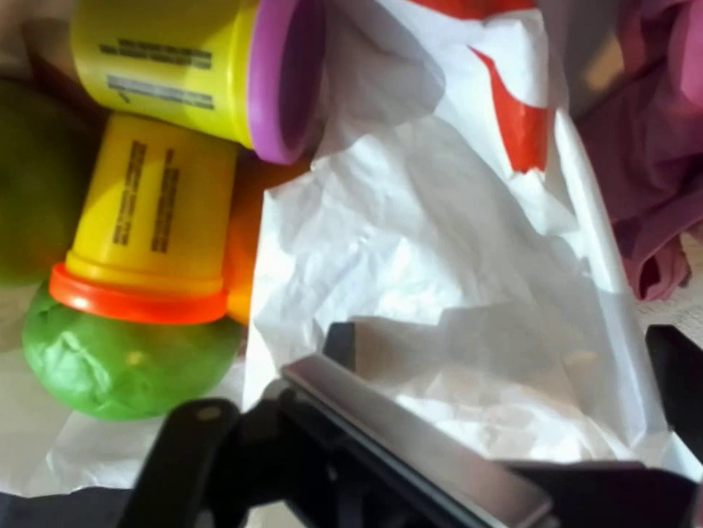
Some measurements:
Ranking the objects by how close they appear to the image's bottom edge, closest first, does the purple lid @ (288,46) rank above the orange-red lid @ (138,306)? No
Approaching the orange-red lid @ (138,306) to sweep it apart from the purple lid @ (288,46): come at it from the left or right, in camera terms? Right
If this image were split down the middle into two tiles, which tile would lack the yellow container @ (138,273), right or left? Right
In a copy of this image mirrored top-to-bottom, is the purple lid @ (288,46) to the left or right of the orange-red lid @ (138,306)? Right
